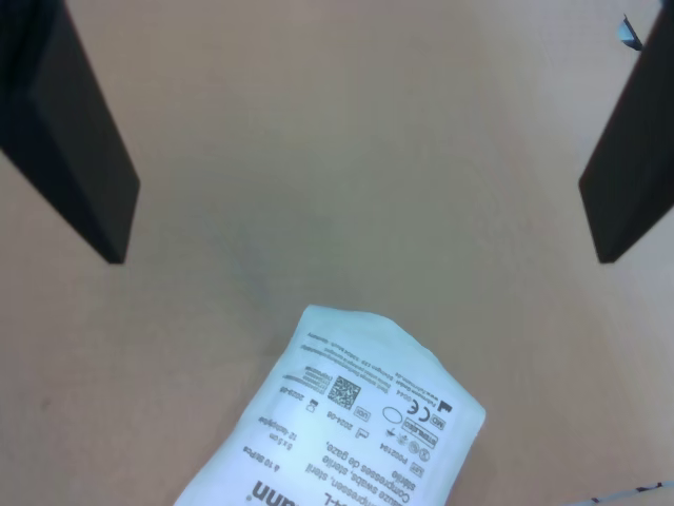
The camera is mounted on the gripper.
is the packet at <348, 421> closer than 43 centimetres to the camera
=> yes
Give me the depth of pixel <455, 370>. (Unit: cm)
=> 25.3
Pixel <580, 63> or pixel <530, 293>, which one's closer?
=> pixel <530, 293>
